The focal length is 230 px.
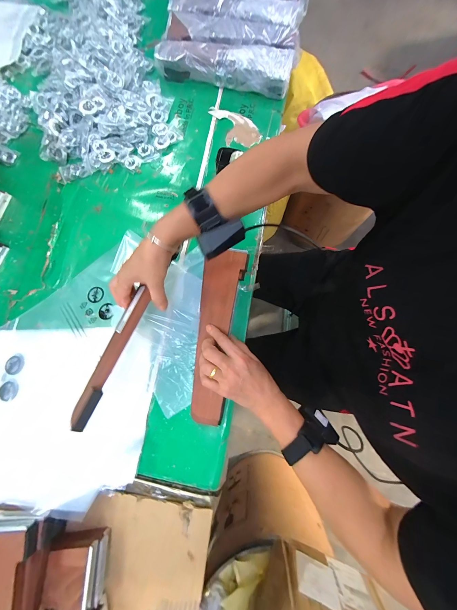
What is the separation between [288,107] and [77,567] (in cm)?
126.5

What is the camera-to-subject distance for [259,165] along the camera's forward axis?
0.890 feet

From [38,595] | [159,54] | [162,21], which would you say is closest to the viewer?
[38,595]

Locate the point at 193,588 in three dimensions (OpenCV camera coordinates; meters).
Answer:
(-0.052, 0.437, 0.389)

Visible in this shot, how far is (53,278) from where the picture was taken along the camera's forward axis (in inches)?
19.24

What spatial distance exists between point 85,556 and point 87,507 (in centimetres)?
6.1

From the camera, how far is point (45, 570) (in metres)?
0.366

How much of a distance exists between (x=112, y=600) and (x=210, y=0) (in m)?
1.167

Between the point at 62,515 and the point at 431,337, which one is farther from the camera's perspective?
the point at 431,337

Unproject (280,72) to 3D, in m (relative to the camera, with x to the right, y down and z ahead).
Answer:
(0.112, -0.497, 0.455)

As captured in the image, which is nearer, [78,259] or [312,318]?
[312,318]

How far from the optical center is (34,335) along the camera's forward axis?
47.0cm

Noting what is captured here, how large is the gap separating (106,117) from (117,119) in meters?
0.023

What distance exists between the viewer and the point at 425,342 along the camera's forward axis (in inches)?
17.47

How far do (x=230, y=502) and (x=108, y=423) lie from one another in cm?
54.0

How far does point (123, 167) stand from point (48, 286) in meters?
0.298

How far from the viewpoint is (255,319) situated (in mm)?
1065

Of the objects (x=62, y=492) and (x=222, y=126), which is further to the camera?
(x=222, y=126)

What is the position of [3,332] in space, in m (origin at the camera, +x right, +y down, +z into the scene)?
(-0.427, 0.049, 0.471)

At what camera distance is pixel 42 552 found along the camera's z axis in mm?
360

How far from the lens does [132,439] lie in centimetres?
43.2

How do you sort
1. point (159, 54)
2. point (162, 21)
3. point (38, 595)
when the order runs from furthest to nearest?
1. point (162, 21)
2. point (159, 54)
3. point (38, 595)

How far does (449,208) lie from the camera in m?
0.324
